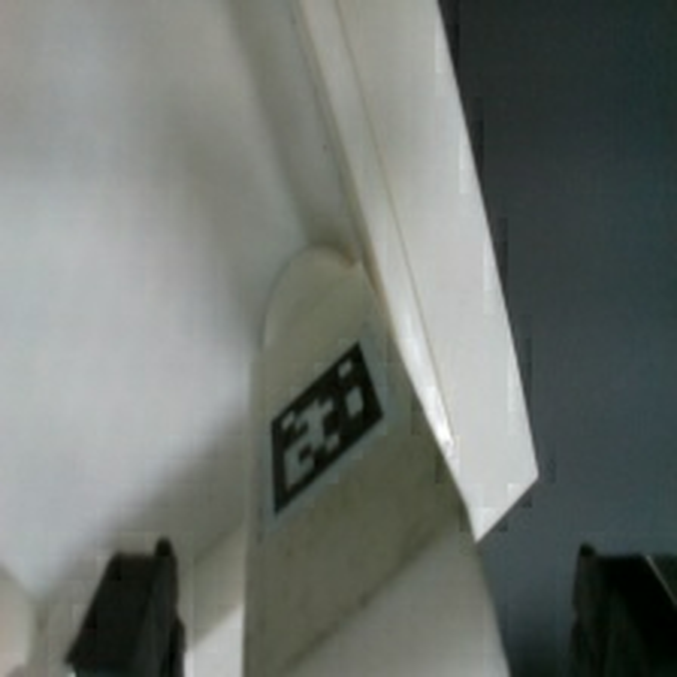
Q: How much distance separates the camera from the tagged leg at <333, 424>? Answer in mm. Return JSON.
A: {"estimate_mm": 84}
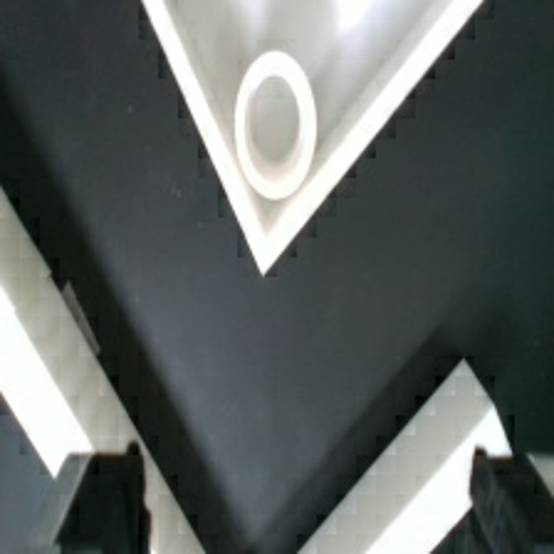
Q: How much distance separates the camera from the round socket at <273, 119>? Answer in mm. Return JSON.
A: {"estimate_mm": 182}
